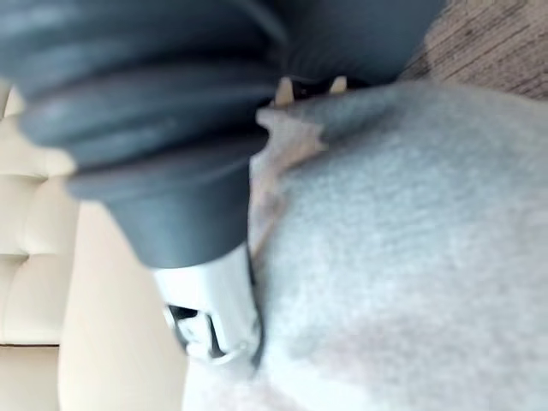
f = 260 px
Is the spot at [408, 113] or the spot at [461, 396] the nearer one?
Answer: The spot at [461, 396].
What depth would a depth sensor at the camera report for the spot at [294, 260]?
Answer: 88 millimetres.
What's the range from the camera to the spot at [411, 373]?
Answer: 69 millimetres.
How far is the spot at [360, 197] from me, looking through this camera?
Answer: 84 millimetres.
